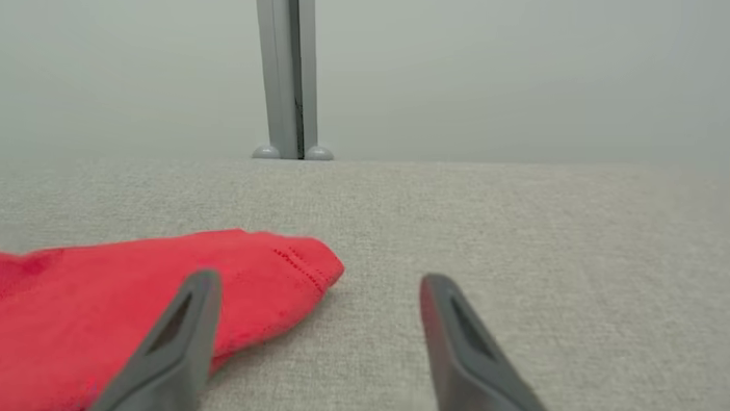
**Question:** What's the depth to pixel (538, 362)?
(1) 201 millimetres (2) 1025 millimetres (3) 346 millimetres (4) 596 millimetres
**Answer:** (1)

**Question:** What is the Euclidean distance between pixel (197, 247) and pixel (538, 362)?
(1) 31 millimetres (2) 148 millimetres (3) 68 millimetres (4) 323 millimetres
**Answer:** (2)

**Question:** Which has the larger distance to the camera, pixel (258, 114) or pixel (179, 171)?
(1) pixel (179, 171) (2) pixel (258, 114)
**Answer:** (2)

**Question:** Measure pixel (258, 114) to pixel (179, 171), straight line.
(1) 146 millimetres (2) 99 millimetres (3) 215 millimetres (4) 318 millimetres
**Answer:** (4)

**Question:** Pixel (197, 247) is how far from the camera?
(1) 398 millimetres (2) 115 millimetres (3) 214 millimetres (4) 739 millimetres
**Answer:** (3)

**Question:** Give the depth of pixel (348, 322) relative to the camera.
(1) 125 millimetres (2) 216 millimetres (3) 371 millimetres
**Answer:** (2)

